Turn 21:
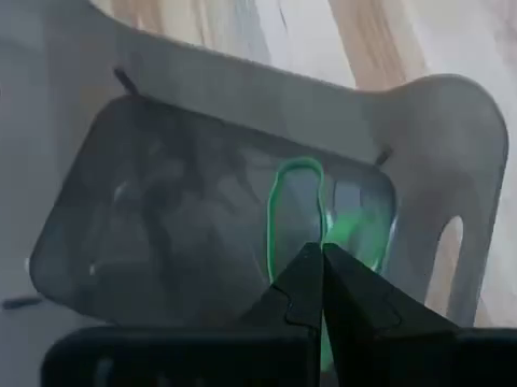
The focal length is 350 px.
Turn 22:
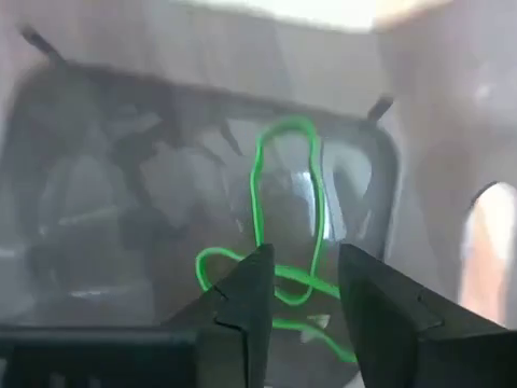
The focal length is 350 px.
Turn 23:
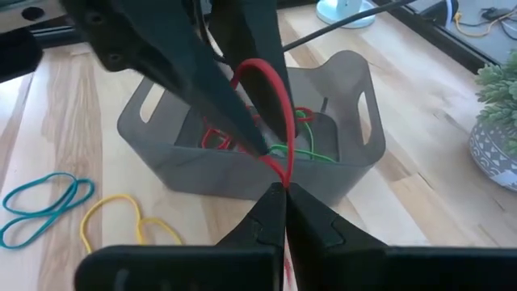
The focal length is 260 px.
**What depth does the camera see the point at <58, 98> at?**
About 327 mm.

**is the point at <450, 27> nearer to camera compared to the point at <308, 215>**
No.

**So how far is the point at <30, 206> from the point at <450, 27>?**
About 615 mm.

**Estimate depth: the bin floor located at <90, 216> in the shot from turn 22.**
About 155 mm.

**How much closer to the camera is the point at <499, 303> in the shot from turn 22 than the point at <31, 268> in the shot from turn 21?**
45 mm.

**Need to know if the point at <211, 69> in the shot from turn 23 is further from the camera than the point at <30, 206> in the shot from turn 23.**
No.

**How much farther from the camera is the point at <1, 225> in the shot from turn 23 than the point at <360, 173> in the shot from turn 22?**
76 mm.

